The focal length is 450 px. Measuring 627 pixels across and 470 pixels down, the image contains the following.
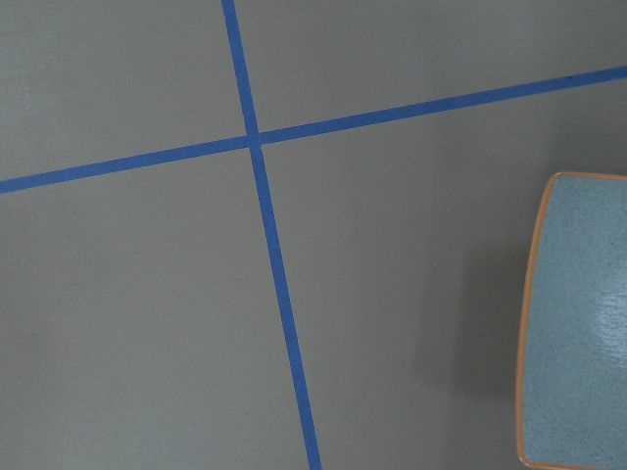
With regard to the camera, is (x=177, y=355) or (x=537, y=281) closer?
(x=537, y=281)

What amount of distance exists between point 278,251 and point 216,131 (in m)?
0.11

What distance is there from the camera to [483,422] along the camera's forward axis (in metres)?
0.38

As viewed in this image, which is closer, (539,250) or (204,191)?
(539,250)

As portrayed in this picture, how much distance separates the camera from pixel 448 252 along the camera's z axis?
0.38 metres

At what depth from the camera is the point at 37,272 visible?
1.221ft

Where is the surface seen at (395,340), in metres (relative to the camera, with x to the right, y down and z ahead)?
(0.068, 0.086, 0.376)

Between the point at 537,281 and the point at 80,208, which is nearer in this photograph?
the point at 537,281

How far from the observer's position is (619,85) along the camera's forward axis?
377mm

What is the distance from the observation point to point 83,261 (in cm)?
37.3

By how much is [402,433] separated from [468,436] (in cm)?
5.6

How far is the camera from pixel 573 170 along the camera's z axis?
37.6 centimetres

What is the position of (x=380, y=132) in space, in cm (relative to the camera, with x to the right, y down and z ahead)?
(5.5, -8.6, 37.5)

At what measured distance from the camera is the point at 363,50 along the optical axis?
0.38 metres

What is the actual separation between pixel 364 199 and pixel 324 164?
44mm

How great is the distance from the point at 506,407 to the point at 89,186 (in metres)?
0.39

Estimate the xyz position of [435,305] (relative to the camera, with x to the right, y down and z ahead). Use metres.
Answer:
(0.101, 0.057, 0.376)

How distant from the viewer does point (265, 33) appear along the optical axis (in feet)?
1.23

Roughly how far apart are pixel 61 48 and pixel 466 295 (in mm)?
391

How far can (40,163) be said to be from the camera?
1.220 ft

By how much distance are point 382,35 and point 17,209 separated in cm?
33.2
